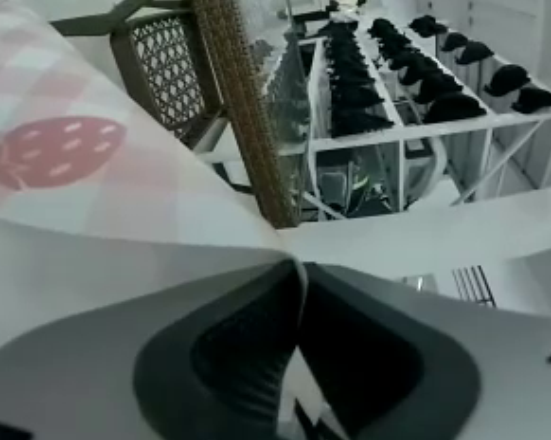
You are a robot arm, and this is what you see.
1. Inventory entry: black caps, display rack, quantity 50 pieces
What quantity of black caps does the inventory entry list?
The entry lists 50 pieces.
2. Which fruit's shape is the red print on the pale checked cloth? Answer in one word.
Strawberry
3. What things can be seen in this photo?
There is a checked cloth with a red print, a chair with a lattice back, a brown woven edge, a white rack holding rows of black items, and dark gripper fingers.
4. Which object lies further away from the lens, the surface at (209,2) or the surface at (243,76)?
The surface at (243,76).
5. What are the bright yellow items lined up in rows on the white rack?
The items in rows are black, not yellow.
